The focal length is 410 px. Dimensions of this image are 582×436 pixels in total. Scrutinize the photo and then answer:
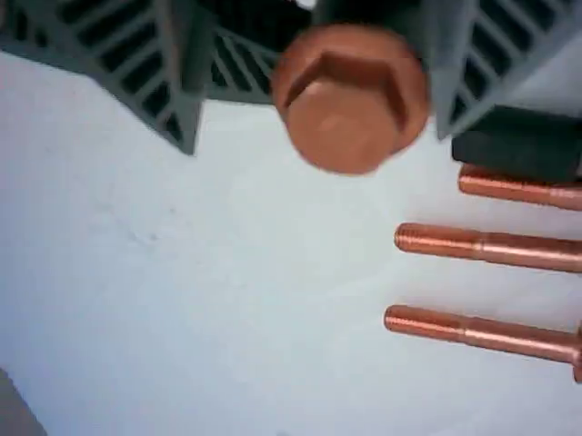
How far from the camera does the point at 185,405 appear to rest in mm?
219

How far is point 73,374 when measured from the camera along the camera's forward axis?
21.4 centimetres

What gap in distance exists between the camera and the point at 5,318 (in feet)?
0.71

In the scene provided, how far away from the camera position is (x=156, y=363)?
0.730ft

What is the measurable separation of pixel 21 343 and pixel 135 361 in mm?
58

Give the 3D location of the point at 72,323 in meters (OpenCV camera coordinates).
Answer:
(-0.118, 0.057, 0.222)

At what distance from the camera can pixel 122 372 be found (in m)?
0.22

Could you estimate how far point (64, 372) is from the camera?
0.701ft

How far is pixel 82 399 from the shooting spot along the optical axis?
211 millimetres

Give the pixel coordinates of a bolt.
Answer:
(350, 91)

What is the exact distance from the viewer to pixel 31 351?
0.702 ft

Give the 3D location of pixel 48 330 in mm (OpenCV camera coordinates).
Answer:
(-129, 60, 219)
